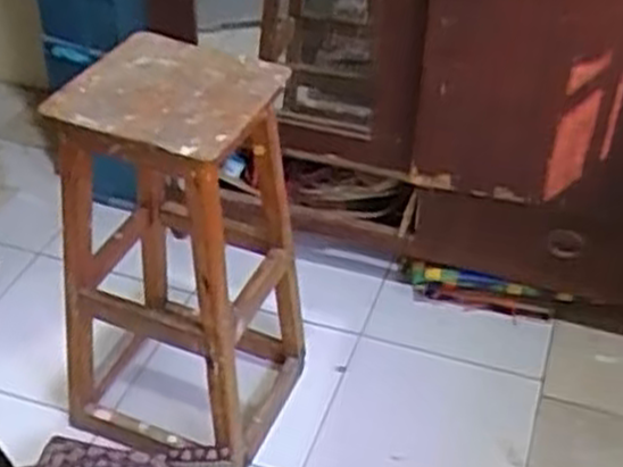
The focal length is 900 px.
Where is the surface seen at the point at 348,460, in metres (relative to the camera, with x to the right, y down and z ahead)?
(0.067, 0.412, 1.629)

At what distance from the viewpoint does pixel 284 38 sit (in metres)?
2.063

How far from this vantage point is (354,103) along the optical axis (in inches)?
82.79

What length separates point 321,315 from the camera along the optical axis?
1856 mm

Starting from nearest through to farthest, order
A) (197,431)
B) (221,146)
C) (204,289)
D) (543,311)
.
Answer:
1. (221,146)
2. (204,289)
3. (197,431)
4. (543,311)

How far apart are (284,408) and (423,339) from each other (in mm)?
330

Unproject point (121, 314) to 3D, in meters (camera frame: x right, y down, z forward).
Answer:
(-0.299, 0.127, 1.422)

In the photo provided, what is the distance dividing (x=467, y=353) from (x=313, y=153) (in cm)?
50.6

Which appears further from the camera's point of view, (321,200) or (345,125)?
(321,200)

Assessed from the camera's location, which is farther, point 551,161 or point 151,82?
point 551,161

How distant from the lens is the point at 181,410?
1679mm

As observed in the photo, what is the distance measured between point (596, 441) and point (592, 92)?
25.48 inches

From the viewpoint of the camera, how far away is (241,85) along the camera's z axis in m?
1.294

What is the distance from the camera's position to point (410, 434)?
5.469 feet

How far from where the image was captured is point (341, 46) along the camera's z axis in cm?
221.0

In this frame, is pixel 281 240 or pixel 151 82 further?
pixel 281 240

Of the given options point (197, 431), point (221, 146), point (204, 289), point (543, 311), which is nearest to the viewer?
point (221, 146)

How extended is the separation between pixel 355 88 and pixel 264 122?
2.369 ft

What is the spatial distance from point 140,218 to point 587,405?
92.4 cm

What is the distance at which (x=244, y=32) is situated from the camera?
7.205ft

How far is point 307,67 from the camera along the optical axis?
6.818 ft

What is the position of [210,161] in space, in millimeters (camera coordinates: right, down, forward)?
(-135, -96, 1217)

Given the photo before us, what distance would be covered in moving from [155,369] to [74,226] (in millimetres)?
441
